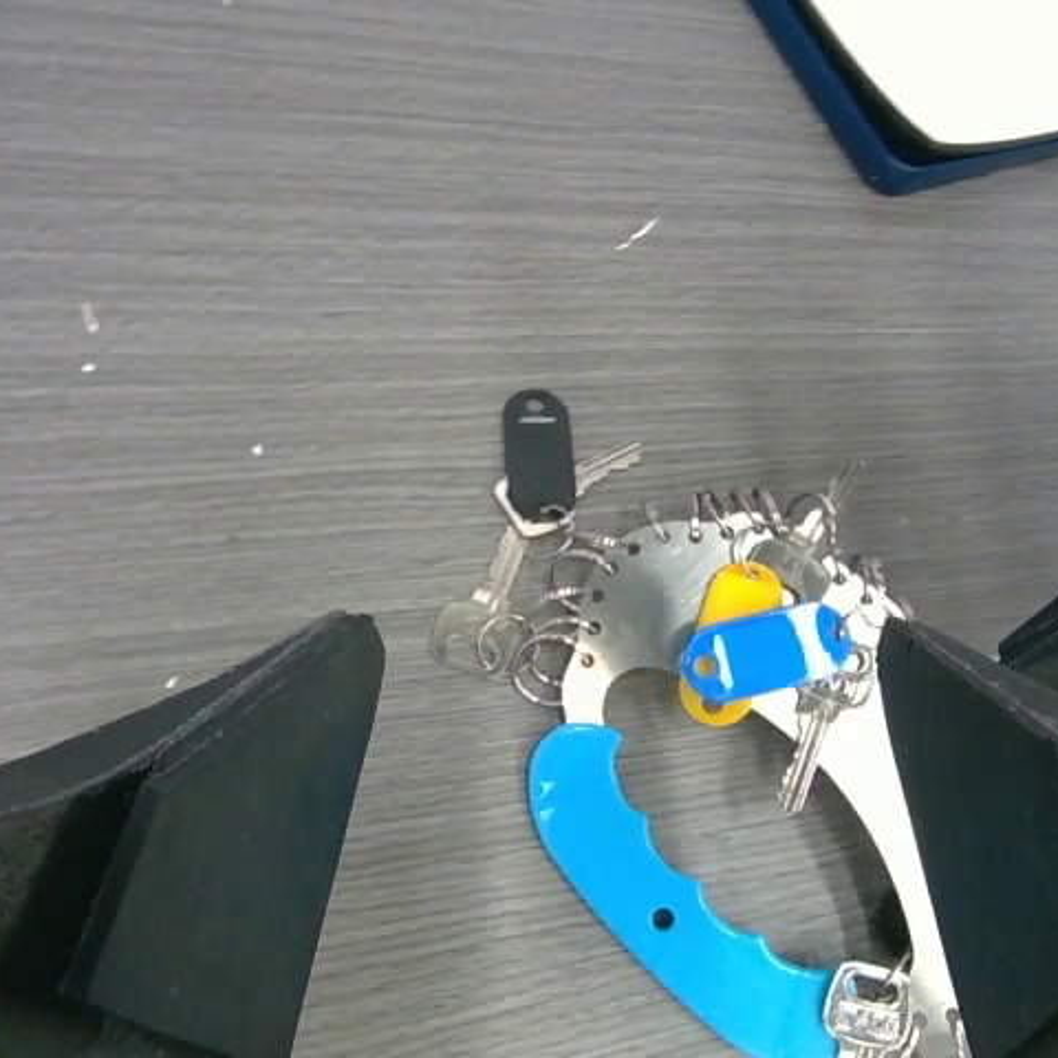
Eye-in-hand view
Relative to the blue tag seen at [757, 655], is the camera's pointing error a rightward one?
no
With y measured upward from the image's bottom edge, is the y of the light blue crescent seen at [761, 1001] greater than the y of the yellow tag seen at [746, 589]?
no
